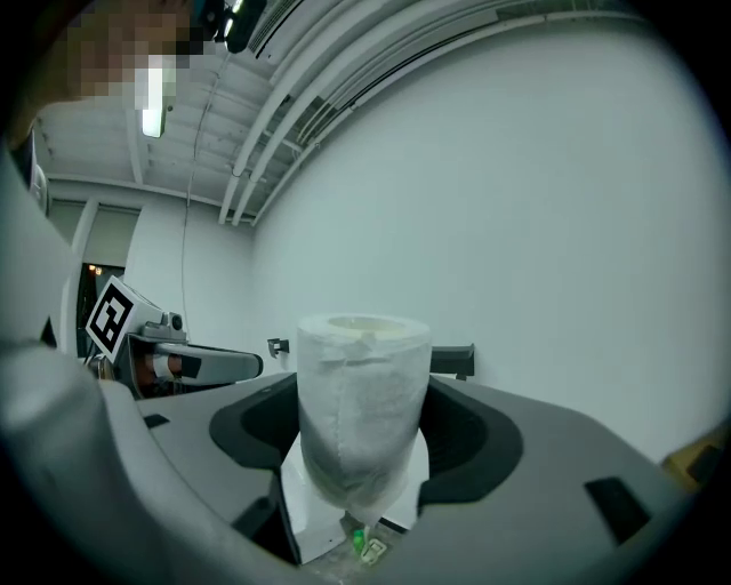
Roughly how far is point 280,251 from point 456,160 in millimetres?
1463

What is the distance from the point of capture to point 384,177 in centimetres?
73.6

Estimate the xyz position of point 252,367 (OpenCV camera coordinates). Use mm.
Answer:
(-102, 71, 133)

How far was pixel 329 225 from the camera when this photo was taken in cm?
98.0

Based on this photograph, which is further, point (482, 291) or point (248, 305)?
point (248, 305)

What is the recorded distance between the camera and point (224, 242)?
197.0 centimetres

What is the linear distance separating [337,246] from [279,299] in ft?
2.664

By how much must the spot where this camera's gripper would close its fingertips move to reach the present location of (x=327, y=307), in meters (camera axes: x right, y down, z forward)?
(-0.199, 0.046, 0.807)

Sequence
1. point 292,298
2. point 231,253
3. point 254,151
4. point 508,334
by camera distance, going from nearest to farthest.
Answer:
point 508,334, point 292,298, point 254,151, point 231,253

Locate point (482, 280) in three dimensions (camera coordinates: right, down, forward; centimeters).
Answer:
(34.8, -2.7, 45.4)

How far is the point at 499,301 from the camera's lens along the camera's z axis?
41.7 centimetres

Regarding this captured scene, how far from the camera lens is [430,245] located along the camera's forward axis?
57.4 centimetres

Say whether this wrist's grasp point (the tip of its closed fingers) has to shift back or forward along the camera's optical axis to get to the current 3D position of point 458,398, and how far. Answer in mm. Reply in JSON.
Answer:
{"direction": "back", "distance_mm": 52}

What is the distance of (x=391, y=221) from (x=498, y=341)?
1.917 feet

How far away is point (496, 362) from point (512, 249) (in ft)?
1.075

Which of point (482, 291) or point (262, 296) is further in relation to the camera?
point (262, 296)

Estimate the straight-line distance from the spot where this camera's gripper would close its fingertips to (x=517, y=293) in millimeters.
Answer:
513

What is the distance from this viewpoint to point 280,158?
163.2 centimetres

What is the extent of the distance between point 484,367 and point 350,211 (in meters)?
0.895

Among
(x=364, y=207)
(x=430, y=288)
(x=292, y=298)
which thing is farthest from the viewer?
(x=292, y=298)

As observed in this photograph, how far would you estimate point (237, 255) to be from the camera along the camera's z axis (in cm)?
207.3

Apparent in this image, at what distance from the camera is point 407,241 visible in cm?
63.3

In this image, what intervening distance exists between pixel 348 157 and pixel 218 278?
6.993 feet

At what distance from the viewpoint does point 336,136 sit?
109.3 centimetres

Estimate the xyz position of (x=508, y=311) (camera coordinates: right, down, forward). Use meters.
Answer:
(0.400, 0.061, 0.398)

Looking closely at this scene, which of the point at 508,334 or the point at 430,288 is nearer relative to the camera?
the point at 508,334

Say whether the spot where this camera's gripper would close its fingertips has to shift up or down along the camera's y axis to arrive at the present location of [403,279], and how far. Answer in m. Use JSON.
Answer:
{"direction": "up", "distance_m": 0.091}
